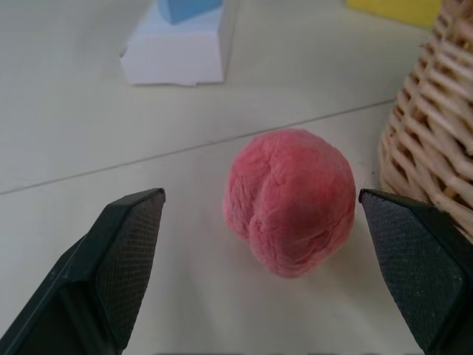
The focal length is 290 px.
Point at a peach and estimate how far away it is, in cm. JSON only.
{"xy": [289, 199], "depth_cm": 10.4}
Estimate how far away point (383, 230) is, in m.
0.088
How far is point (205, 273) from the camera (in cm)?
13.4
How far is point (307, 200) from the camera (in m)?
0.103
